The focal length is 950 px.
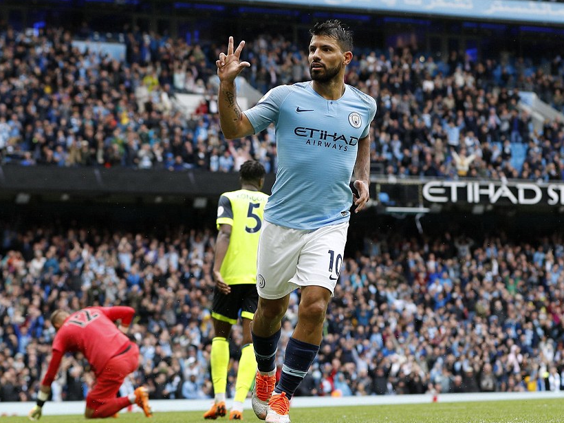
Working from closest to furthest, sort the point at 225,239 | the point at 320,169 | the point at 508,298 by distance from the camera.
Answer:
the point at 320,169 < the point at 225,239 < the point at 508,298

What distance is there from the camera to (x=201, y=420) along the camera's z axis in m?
9.56

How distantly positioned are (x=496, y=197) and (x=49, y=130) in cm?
1324

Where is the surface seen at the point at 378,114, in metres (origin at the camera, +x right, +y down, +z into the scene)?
(3.00, -3.01, 29.51)

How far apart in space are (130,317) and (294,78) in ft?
67.7

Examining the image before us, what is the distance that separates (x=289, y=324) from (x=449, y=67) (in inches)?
590

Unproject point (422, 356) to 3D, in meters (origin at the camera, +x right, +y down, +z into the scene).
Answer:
(3.54, 3.65, 23.86)

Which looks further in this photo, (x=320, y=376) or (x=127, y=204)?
(x=127, y=204)

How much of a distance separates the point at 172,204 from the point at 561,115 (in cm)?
1461

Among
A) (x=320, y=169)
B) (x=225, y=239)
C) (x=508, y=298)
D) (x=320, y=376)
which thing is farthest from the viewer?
(x=508, y=298)

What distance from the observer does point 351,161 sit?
694 centimetres

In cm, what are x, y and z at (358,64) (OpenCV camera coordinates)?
(262, -504, 3250)

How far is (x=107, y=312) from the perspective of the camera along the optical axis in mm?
11311

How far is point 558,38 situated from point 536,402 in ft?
91.0

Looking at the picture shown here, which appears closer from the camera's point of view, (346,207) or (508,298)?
(346,207)

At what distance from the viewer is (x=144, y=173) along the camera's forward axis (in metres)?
25.0

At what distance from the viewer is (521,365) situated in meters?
24.9

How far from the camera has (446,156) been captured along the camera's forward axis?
2913 centimetres

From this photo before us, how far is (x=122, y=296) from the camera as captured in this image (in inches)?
879

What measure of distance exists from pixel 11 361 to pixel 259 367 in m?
13.1

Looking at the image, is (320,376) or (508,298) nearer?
(320,376)

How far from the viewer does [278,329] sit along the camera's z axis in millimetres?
7376

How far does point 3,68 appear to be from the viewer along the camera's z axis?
83.0 feet
